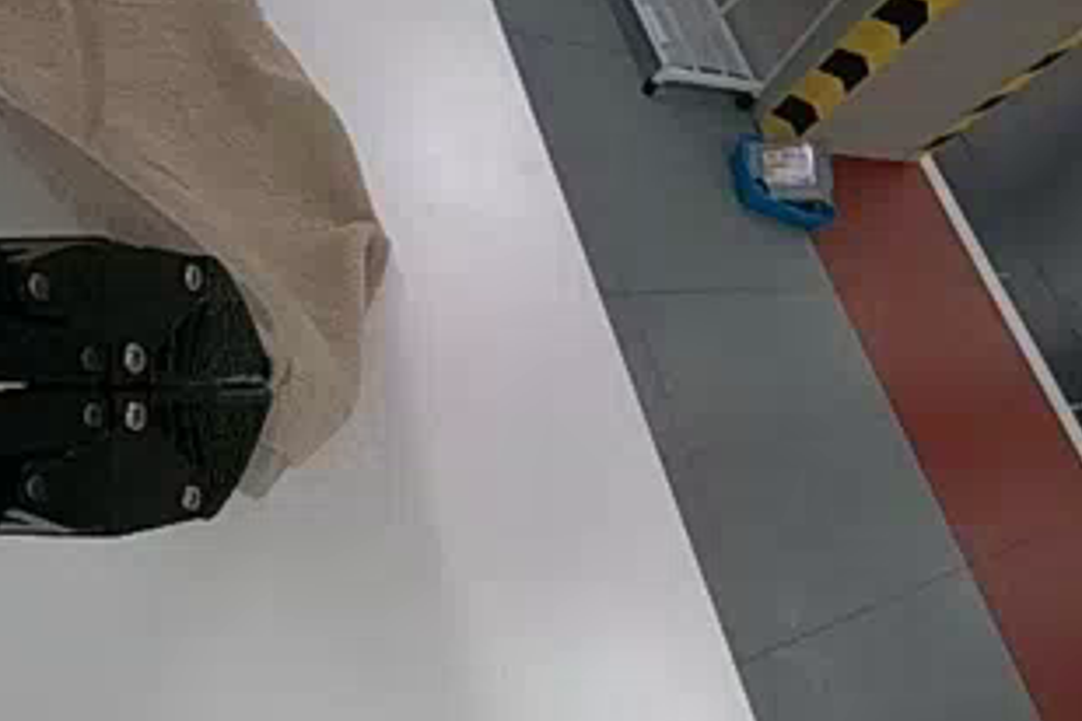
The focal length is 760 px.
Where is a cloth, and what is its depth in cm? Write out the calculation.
Pixel: (173, 124)
Endpoints: (79, 214), (286, 53)
Size in the image = √((286 − 79)² + (214 − 53)²) = 262 px
True size ≈ 15.8 cm
Depth = focal length × true size ÷ size in the image = 760 × 15.8 ÷ 262 = 45.8 cm
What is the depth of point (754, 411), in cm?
179.7
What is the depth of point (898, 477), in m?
1.94
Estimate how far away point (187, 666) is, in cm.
35.2
